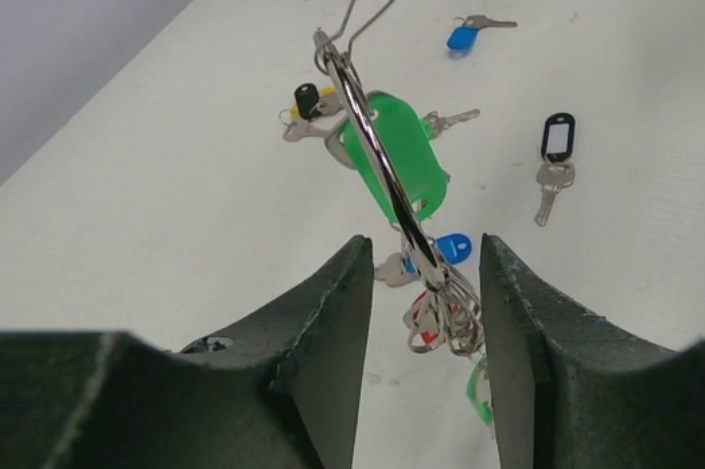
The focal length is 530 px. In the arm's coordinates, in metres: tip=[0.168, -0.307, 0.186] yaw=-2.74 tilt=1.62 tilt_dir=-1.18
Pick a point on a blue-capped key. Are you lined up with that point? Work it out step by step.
Blue-capped key: pixel (467, 34)
Where the gripper would land if lowered vertically: (428, 246)
Error right in the image ≈ -0.009 m (measured in the arm's xy plane; from this camera angle, the point appears right of the landing spot)
Error up in the image ≈ 0.343 m
Image right, in the arm's axes = (cos(yaw), sin(yaw)) = (cos(-2.74), sin(-2.74)) = (-0.920, -0.391)
Image up, in the arm's axes = (-sin(yaw), cos(yaw)) = (0.391, -0.920)
Move = error right · image right + error up · image up = -0.009 · (-0.920, -0.391) + 0.343 · (0.391, -0.920) = (0.142, -0.312) m
Goal = tip + move = (0.168, -0.307) + (0.142, -0.312) = (0.310, -0.619) m
Distance to move = √(0.142² + (-0.312)²) = 0.343 m
Lined up (within 0.02 m)? 0.343 ≥ 0.02, so no
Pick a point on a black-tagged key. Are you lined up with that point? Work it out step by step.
Black-tagged key: pixel (552, 157)
Where the gripper would land if lowered vertically: (428, 246)
Error right in the image ≈ 0.044 m
Error up in the image ≈ 0.177 m
Image right, in the arm's axes = (cos(yaw), sin(yaw)) = (cos(-2.74), sin(-2.74)) = (-0.920, -0.391)
Image up, in the arm's axes = (-sin(yaw), cos(yaw)) = (0.391, -0.920)
Move = error right · image right + error up · image up = 0.044 · (-0.920, -0.391) + 0.177 · (0.391, -0.920) = (0.029, -0.180) m
Goal = tip + move = (0.168, -0.307) + (0.029, -0.180) = (0.197, -0.487) m
Distance to move = √(0.029² + (-0.180)²) = 0.182 m
Lined up (within 0.02 m)? 0.182 ≥ 0.02, so no
